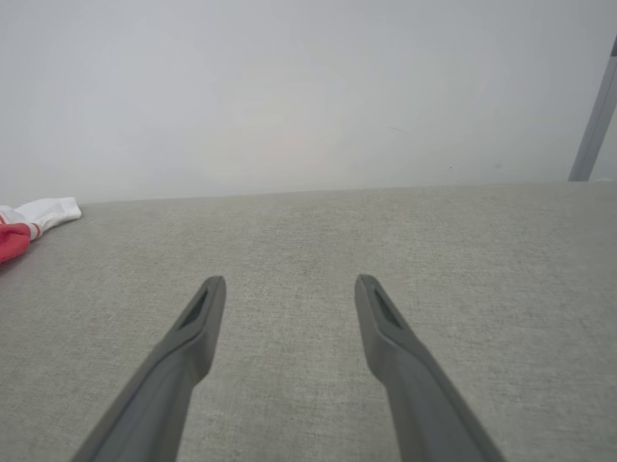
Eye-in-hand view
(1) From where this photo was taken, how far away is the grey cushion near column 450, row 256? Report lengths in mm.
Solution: 234 mm
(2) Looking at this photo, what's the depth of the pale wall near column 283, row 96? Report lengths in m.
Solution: 0.46 m
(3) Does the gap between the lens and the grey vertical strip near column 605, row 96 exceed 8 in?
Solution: yes
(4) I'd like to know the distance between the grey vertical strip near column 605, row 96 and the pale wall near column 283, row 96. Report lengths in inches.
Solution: 17 in
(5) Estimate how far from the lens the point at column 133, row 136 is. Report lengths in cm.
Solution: 51 cm
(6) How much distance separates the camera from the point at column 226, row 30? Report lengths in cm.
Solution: 42 cm
